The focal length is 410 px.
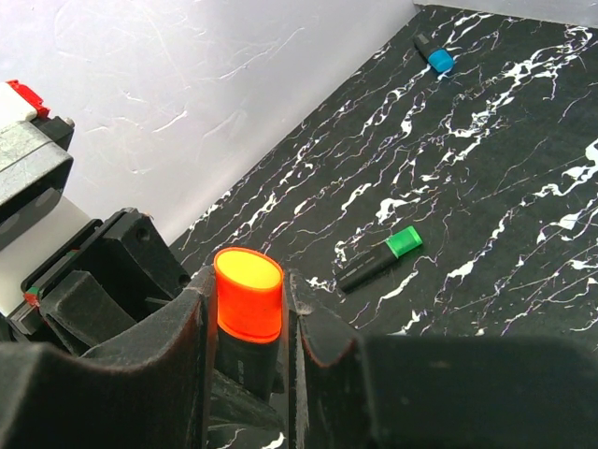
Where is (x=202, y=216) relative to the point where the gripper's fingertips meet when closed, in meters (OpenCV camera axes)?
(-0.147, -0.033, 0.533)

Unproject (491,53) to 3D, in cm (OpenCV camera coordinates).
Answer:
(27.0, -24.1, 59.0)

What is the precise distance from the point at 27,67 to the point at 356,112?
18.10 inches

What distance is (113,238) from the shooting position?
0.18 metres

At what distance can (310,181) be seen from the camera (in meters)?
0.61

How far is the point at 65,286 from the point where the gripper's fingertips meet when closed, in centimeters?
7.7

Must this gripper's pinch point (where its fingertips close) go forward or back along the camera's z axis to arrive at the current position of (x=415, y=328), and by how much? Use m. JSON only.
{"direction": "forward", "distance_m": 0.273}

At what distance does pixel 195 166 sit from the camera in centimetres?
66.8

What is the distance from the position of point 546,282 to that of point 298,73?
0.49 m

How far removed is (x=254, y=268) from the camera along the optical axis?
0.463ft

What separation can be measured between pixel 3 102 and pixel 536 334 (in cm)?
42.4

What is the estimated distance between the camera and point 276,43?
644 millimetres

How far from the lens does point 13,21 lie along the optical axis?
449mm

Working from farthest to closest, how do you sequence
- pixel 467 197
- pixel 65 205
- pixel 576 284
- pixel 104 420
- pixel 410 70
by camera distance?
1. pixel 410 70
2. pixel 467 197
3. pixel 576 284
4. pixel 65 205
5. pixel 104 420

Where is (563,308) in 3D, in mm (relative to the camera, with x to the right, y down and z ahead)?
(237, 75, 375)

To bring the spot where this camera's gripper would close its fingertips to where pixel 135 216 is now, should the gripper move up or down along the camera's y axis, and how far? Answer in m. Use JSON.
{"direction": "up", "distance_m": 0.023}

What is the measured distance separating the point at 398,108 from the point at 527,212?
25.1 centimetres

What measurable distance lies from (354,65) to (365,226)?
1.123 feet

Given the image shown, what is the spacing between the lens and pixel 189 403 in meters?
0.09

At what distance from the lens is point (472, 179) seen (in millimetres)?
490

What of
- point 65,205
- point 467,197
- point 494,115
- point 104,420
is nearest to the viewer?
point 104,420

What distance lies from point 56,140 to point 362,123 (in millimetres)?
523

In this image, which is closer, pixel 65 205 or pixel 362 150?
pixel 65 205

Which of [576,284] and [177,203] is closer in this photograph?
[576,284]

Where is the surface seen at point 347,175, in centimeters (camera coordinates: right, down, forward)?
(6.7, -7.0, 58.5)

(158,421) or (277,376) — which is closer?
(158,421)

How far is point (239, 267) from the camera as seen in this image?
0.14m
